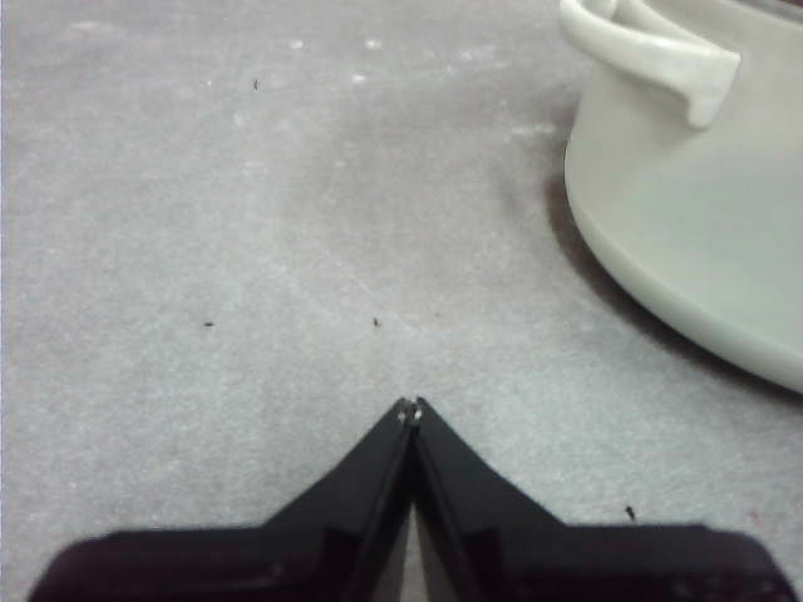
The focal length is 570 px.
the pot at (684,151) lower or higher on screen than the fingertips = higher
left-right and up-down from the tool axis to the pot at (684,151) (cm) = right: 9.3 / up: 5.2
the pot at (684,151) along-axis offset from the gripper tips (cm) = 8.5
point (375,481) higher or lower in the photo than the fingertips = lower
